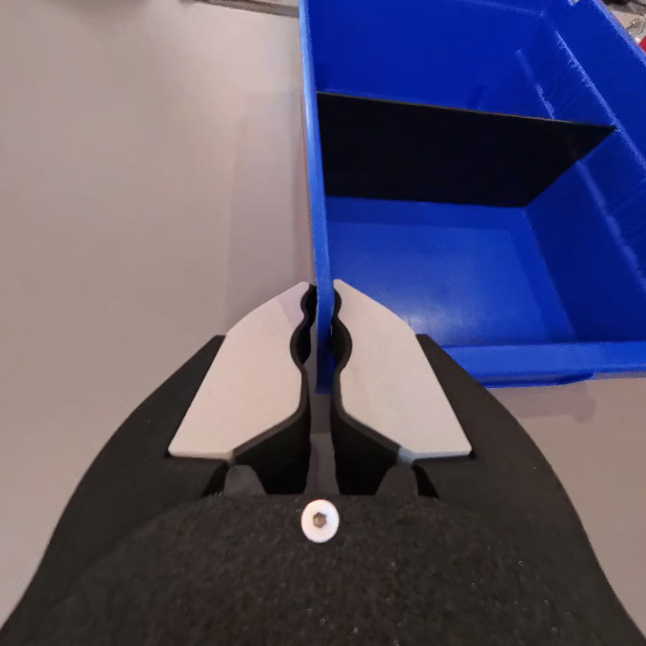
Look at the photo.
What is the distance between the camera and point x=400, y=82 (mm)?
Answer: 275
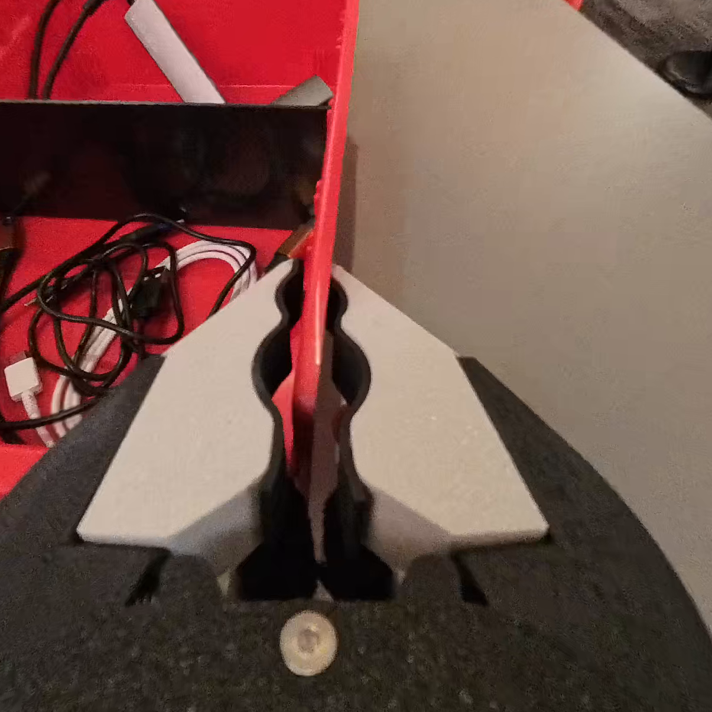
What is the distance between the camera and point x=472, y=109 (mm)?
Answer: 325
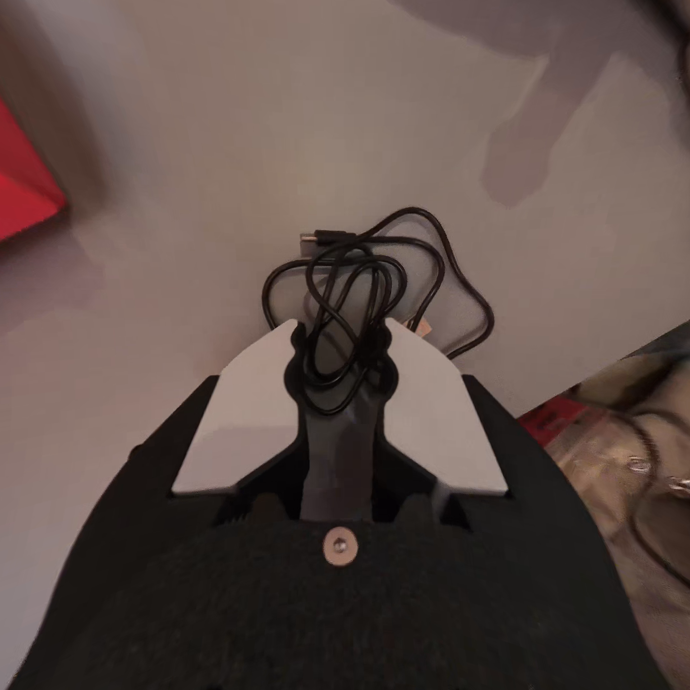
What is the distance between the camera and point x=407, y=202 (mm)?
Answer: 150
